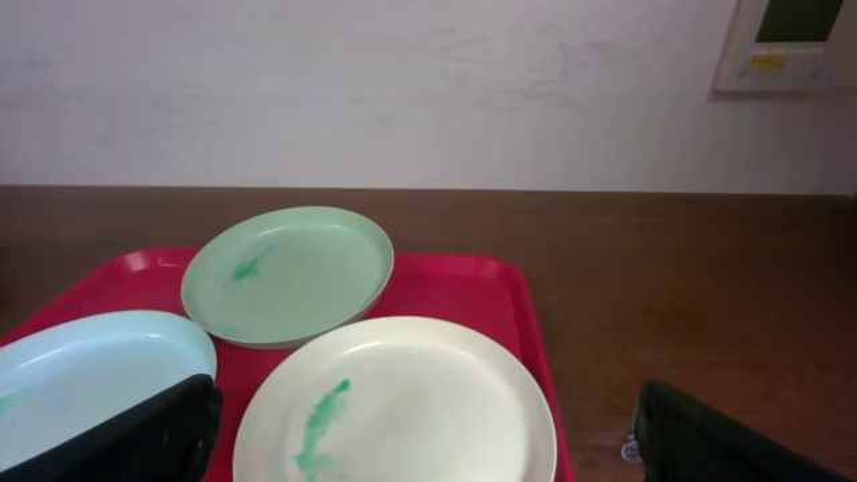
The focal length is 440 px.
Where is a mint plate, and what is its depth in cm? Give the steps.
Pixel: (289, 273)
Edge pixels: (193, 318), (384, 232)
Span in pixels = sqrt((384 - 193)^2 + (318 - 232)^2) = 209 px
Physical span: about 18.9 cm
Distance from the camera = focal length * physical span / span in pixels = 440 * 18.9 / 209 = 39.8 cm
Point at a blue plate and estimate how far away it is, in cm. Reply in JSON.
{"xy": [93, 375], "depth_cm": 32.0}
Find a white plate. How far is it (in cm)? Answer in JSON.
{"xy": [395, 410], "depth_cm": 29.2}
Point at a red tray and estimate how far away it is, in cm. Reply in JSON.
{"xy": [461, 289], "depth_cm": 41.3}
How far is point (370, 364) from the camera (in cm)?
32.4
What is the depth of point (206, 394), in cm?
9.0
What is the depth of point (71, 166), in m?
0.65
